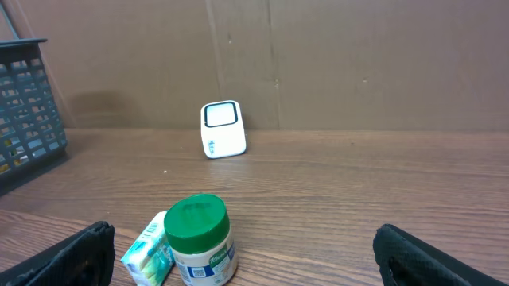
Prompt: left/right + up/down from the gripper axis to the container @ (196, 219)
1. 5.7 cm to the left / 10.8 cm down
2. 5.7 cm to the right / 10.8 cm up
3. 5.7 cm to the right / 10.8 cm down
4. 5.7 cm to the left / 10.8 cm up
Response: 1

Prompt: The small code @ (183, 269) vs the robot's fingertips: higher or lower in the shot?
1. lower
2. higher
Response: 1

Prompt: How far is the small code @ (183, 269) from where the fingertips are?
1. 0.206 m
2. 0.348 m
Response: 1

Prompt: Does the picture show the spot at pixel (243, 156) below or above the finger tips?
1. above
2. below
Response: 1

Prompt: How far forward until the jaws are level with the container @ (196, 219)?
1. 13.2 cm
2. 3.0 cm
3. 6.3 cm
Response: 1

